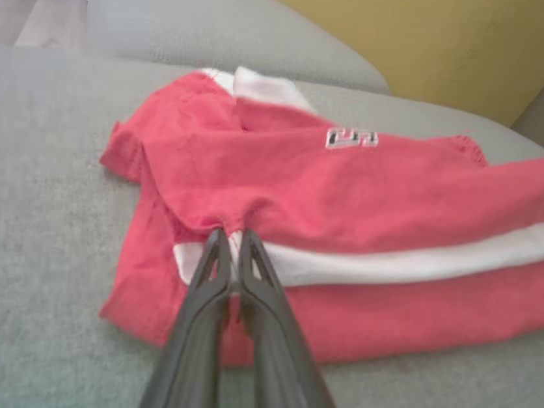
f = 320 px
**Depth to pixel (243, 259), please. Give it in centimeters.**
I'd estimate 9 centimeters.

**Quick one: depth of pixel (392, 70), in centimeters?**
About 73 centimeters from the camera.

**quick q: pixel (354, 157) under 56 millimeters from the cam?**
No

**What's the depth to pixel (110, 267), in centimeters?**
Somewhere near 11 centimeters.

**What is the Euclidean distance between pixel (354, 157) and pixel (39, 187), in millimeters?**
Looks like 132 millimeters.

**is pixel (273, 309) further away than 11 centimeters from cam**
No

